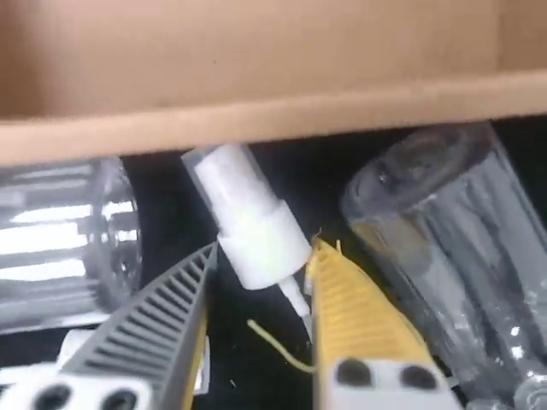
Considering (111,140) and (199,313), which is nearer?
(111,140)

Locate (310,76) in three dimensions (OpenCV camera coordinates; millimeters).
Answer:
(14, -39, 124)

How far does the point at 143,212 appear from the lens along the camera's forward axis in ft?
0.423

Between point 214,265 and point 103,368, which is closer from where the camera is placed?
point 103,368

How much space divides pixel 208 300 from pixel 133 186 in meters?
0.045

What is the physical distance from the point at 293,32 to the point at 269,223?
0.060 metres

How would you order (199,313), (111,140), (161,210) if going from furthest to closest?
(161,210) > (199,313) > (111,140)

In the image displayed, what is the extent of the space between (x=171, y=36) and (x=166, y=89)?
0.016 metres

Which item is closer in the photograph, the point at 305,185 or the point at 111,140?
the point at 111,140

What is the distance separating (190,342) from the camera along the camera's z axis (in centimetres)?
9.6

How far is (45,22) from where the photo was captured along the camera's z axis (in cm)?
11.7

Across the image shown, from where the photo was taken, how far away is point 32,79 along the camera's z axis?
0.119 meters

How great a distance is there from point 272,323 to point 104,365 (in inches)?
2.65

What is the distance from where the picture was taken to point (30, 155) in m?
0.071

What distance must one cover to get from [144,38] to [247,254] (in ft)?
0.239

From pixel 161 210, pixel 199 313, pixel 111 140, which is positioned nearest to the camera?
pixel 111 140

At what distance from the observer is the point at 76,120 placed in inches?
2.80

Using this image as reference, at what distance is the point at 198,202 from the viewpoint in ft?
0.427

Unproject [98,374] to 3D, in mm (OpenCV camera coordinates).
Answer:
(-33, 34, 76)

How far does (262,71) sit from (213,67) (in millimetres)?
16

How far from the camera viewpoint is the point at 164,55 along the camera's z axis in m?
0.120

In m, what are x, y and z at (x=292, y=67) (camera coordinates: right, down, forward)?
(0.009, -0.042, 0.123)

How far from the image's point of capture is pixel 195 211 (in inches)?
5.14
